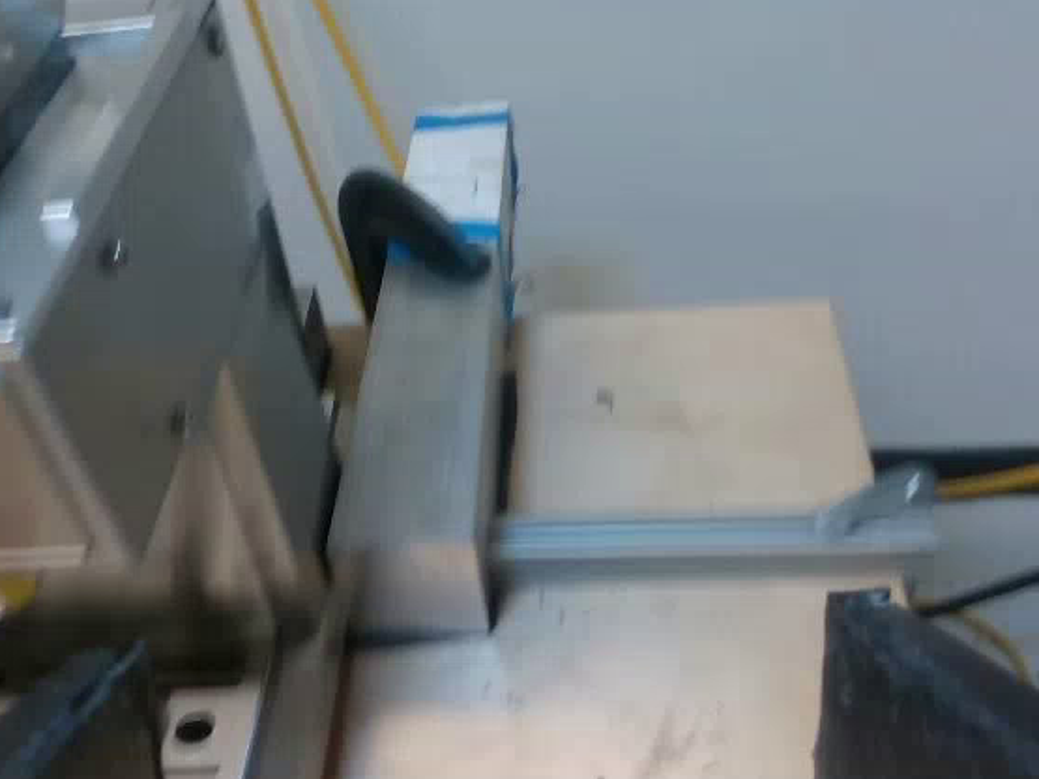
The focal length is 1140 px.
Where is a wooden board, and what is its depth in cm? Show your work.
Position in the image: (684, 414)
Opposite edges: (518, 411), (857, 408)
Size in the image = √((857 − 518)² + (411 − 408)²) = 339 px
Real size ≈ 21.5 cm
Distance = focal length × real size / size in the image = 1140 × 21.5 / 339 = 72.3 cm
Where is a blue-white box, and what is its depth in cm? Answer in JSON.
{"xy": [459, 167], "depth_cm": 85.6}
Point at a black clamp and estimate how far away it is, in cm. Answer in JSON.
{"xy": [412, 225], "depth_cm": 75.6}
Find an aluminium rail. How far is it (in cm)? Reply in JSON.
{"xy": [702, 534], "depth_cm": 63.0}
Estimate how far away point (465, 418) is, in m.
0.645
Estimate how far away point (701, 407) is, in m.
0.744
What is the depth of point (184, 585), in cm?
56.5
